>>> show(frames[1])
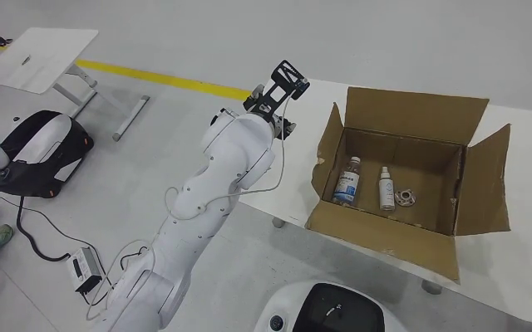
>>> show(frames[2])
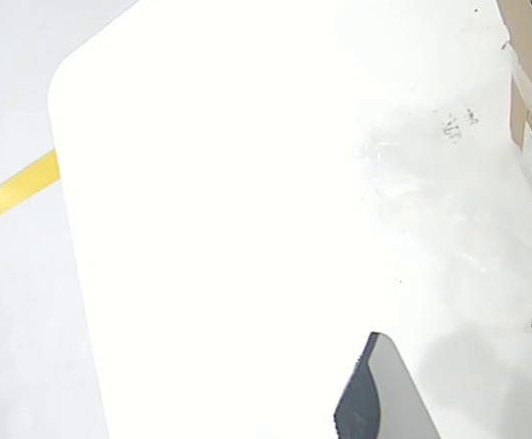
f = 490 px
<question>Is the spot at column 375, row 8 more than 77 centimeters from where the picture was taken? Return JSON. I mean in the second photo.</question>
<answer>{"estimate": false}</answer>
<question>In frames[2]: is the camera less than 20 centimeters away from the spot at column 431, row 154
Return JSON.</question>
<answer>{"estimate": false}</answer>
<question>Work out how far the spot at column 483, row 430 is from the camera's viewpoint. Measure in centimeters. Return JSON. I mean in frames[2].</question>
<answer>{"estimate_cm": 39.2}</answer>
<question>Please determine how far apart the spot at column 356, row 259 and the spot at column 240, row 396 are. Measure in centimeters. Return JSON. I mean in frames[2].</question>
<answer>{"estimate_cm": 16.3}</answer>
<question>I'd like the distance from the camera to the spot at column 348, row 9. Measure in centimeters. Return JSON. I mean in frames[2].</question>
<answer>{"estimate_cm": 48.5}</answer>
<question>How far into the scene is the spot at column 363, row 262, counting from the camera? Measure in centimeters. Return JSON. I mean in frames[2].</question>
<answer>{"estimate_cm": 44.5}</answer>
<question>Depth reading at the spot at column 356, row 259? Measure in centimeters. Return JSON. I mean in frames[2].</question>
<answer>{"estimate_cm": 44.8}</answer>
